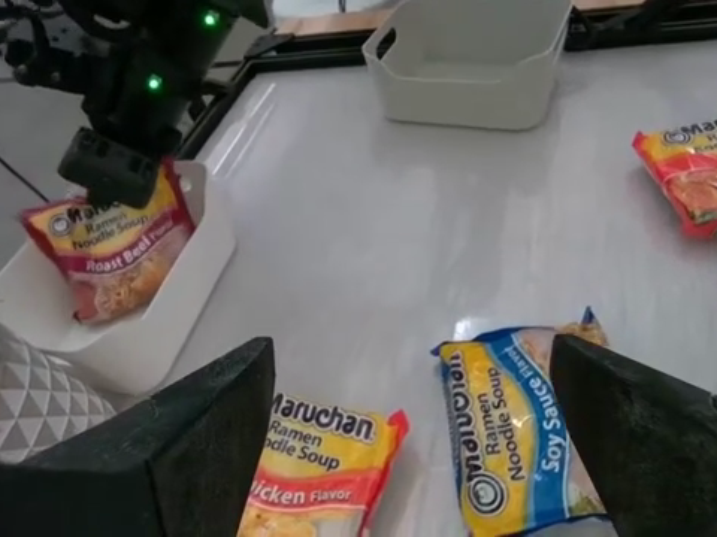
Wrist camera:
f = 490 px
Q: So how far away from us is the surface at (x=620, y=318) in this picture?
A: The camera is 33.3 centimetres from the surface at (x=620, y=318).
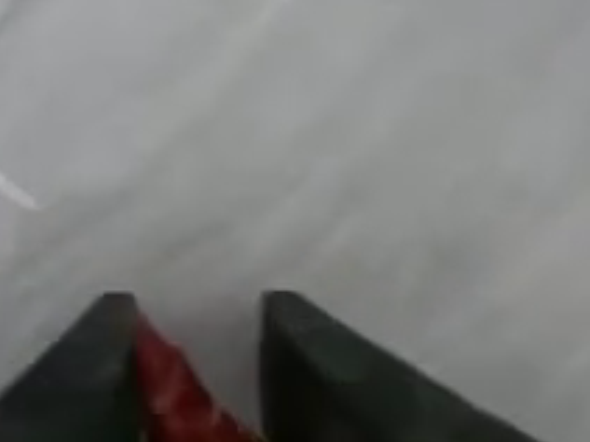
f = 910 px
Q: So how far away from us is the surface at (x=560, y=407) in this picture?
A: The camera is 12.0 centimetres from the surface at (x=560, y=407).
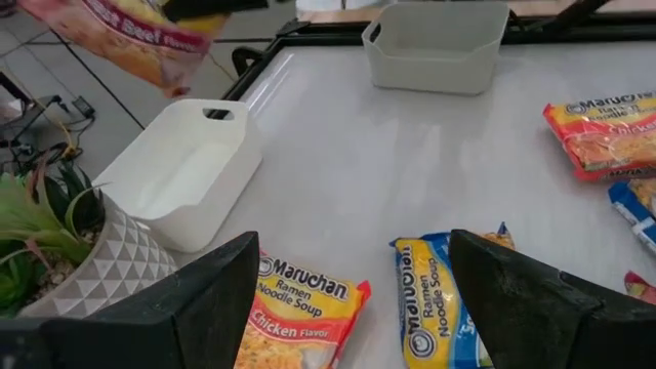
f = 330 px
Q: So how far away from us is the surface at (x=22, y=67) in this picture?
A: The camera is 328.6 centimetres from the surface at (x=22, y=67).
